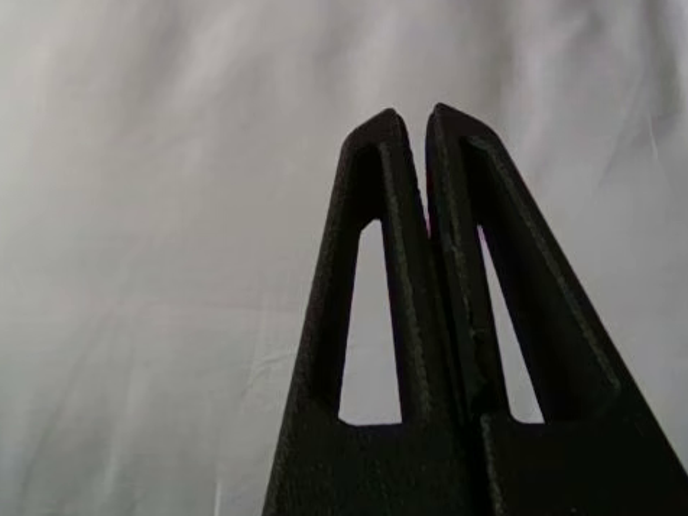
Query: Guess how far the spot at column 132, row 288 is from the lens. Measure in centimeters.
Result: Estimated at 30.9 cm.
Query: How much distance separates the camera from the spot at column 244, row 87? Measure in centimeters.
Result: Around 34.8 cm.
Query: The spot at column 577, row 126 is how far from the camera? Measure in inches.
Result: 13.4 in.
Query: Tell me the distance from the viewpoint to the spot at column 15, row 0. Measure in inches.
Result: The depth is 14.6 in.
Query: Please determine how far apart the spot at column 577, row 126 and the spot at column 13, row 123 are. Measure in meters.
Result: Around 0.209 m.
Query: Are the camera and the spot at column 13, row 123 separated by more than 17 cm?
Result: yes
